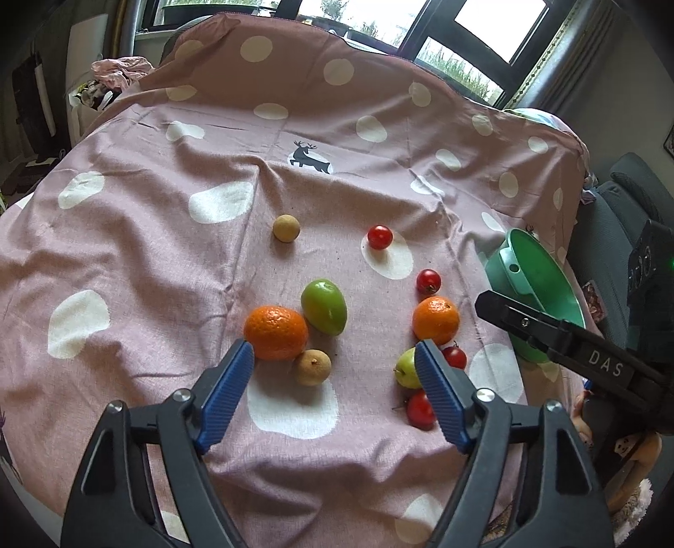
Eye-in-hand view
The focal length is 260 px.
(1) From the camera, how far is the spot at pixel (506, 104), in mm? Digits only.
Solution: 984
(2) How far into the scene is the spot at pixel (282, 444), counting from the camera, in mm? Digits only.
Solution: 120
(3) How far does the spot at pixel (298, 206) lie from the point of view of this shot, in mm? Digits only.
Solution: 271
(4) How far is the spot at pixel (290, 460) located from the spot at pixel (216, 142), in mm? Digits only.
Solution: 376
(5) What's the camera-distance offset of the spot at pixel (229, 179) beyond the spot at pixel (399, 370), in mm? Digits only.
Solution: 58
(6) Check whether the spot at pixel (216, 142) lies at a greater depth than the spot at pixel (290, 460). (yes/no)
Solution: yes
